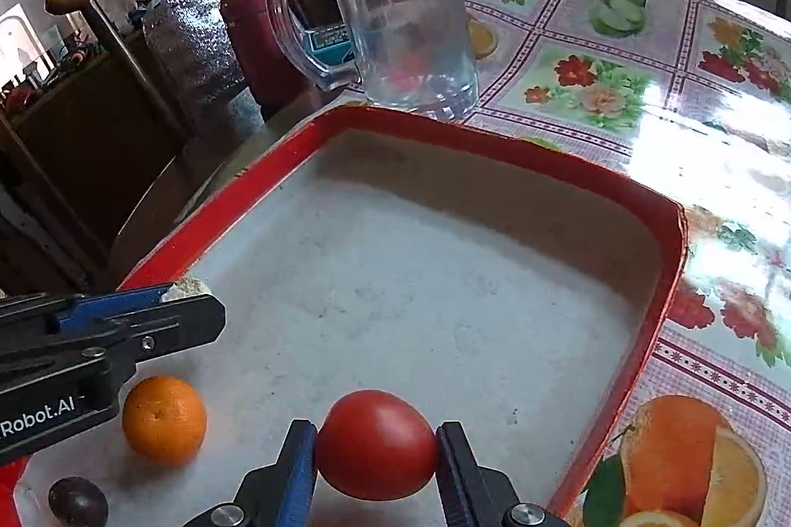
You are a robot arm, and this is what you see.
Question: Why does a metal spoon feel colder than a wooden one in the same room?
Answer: Metal conducts heat away from your hand faster than wood does, so it feels colder.

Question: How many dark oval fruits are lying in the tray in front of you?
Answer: Just one

Question: What width must the gripper clear to close on the tomato at [376, 445]?
Answer: Something like 0.033m.

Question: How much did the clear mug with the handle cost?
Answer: I can't tell what the mug cost from a photo.

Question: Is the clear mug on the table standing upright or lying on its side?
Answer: Standing upright

